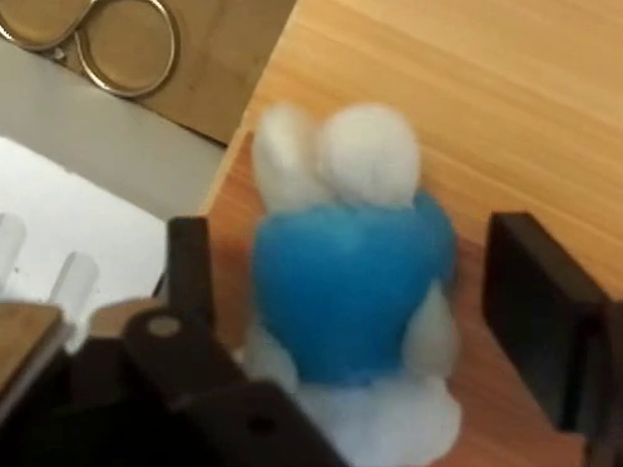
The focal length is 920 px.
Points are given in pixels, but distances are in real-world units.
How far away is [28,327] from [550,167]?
0.350 feet

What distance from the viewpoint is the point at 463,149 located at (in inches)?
7.18

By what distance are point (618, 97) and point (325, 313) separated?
6.9 centimetres

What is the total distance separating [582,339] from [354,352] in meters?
0.039

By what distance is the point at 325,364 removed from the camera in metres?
0.163

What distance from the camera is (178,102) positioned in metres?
0.295

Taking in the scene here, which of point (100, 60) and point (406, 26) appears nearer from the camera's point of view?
point (406, 26)

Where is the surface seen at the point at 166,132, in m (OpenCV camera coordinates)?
(-0.046, -0.032, 0.283)

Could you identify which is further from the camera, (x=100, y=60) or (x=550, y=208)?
(x=100, y=60)

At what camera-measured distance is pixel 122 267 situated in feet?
0.642

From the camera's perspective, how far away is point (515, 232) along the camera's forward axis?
6.47 inches

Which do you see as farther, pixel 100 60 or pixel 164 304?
pixel 100 60

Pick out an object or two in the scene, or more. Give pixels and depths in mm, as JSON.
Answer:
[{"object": "separate blue-and-white toy", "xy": [351, 292], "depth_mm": 159}]

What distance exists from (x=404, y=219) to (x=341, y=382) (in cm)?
3.0

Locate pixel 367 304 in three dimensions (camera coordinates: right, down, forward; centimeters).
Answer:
(0.9, 1.2, 16.0)

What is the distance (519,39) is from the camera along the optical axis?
0.177 m

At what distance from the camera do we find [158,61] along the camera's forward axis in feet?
0.961

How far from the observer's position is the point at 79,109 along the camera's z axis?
26.0 cm
